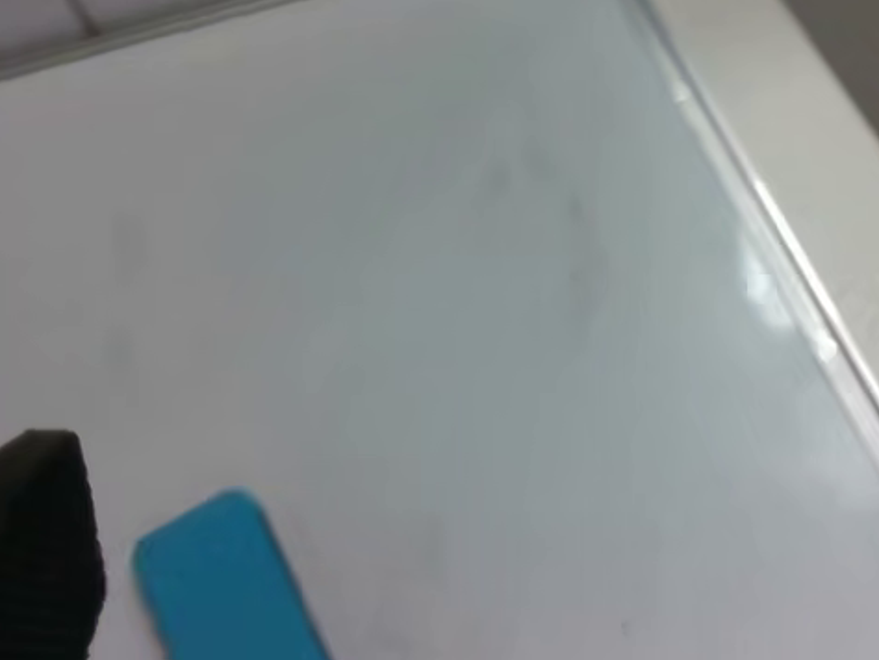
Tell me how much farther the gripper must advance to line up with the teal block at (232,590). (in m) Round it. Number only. 0.24
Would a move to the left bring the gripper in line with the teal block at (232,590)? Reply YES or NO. YES
